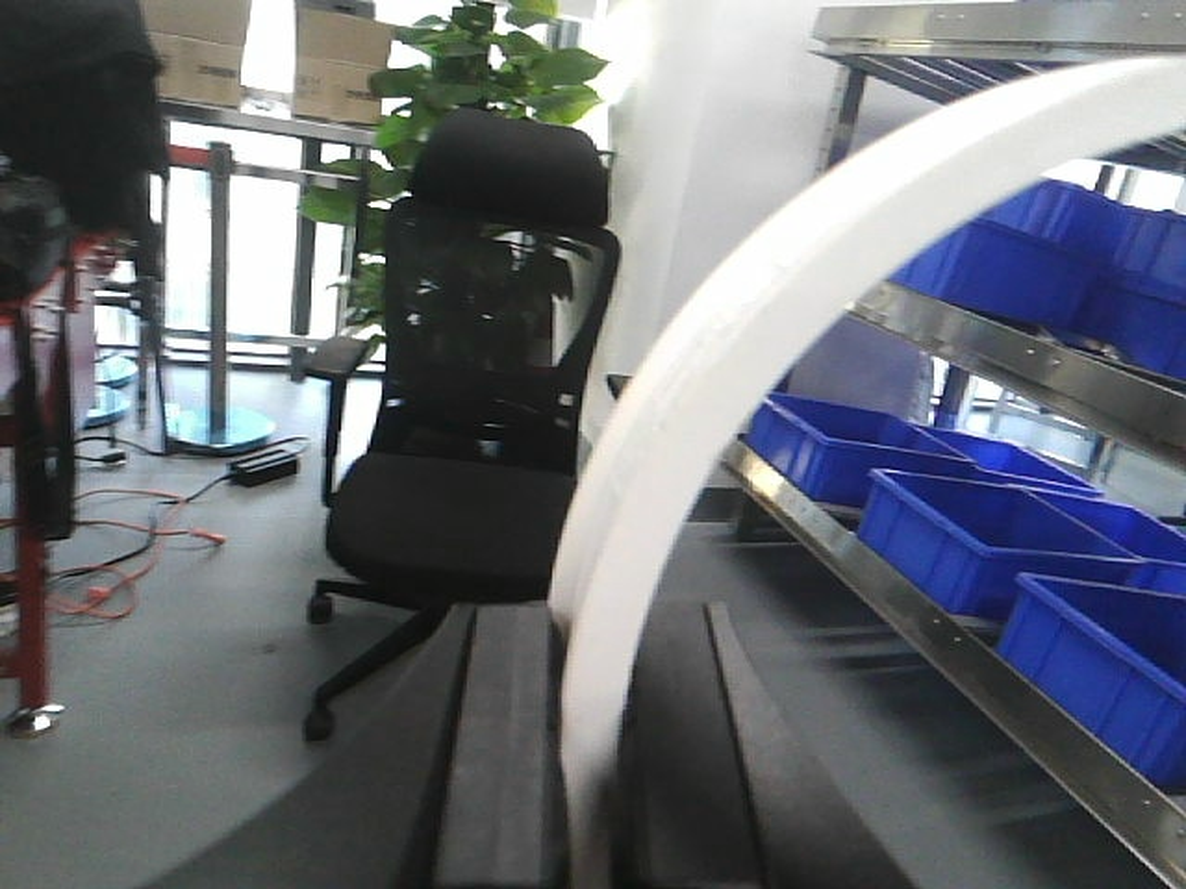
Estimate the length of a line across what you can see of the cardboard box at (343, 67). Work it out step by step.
Physical size ≈ 19.9 cm
Endpoints: (296, 61), (371, 72)
Size in the image = √((371 − 296)² + (72 − 61)²) = 76 px
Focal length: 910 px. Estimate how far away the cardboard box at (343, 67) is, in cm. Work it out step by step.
Depth = focal length × physical size ÷ size in the image = 910 × 19.9 ÷ 76 = 238.3 cm
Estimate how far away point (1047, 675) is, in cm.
148.5
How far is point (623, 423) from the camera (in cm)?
9.2
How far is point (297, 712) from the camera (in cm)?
166.2
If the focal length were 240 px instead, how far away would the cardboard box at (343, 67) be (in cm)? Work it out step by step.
Depth = focal length × physical size ÷ size in the image = 240 × 19.9 ÷ 76 = 62.8 cm
